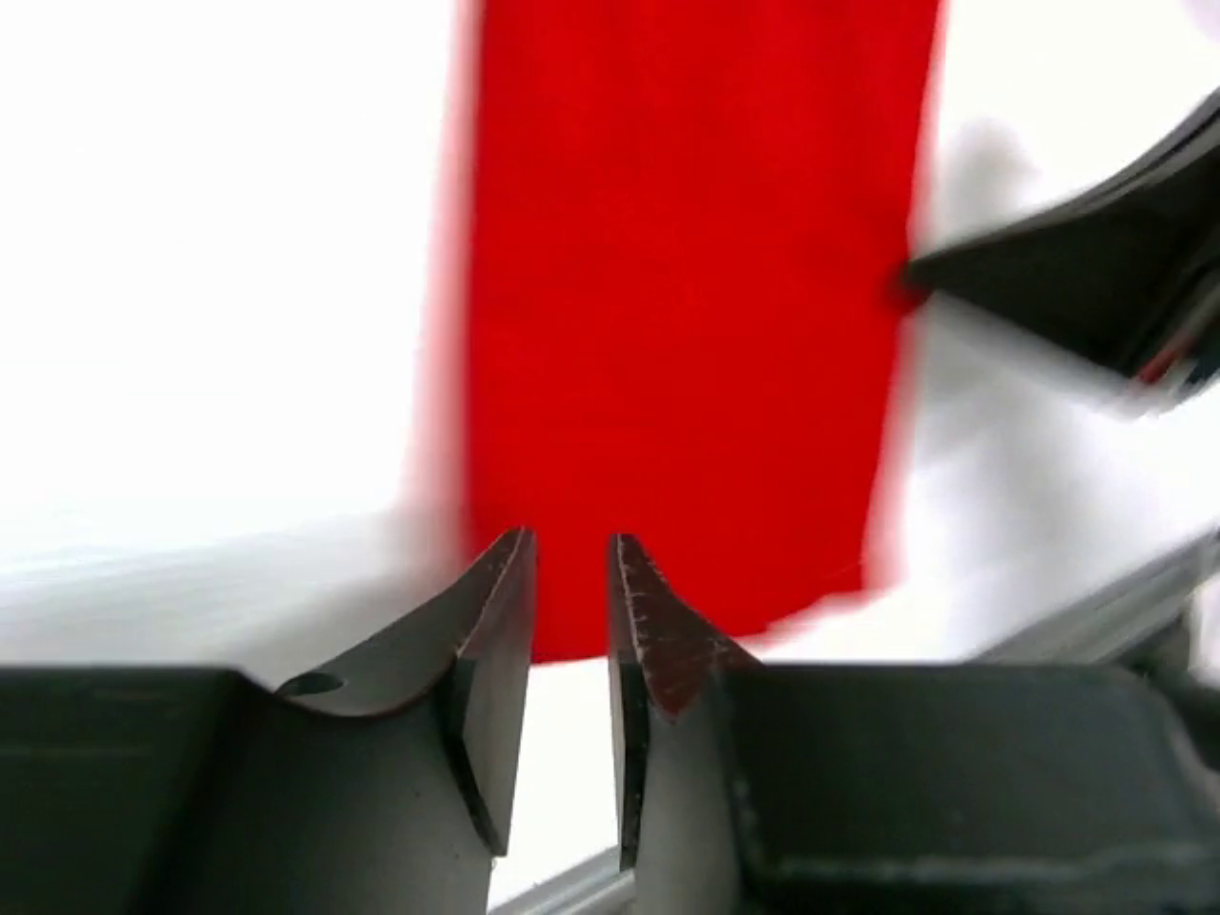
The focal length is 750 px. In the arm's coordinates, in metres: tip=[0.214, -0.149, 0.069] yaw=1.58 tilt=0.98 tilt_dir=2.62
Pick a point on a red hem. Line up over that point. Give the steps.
Red hem: at (572, 639)
Going straight down, the gripper lands at: (444, 513)
Error right in the image ≈ 0.040 m
Error up in the image ≈ -0.040 m
Image right, in the arm's axes = (cos(yaw), sin(yaw)) = (cos(1.58), sin(1.58)) = (-0.009, 1.000)
Image up, in the arm's axes = (-sin(yaw), cos(yaw)) = (-1.000, -0.009)
Move = error right * image right + error up * image up = 0.040 * (-0.009, 1.000) + (-0.040) * (-1.000, -0.009) = (0.040, 0.040) m
Goal = tip + move = (0.214, -0.149) + (0.040, 0.040) = (0.254, -0.109) m
Distance to move = sqrt(0.040^2 + 0.040^2) = 0.057 m
Lined up before the move (within 0.02 m)? 0.057 >= 0.02, so no
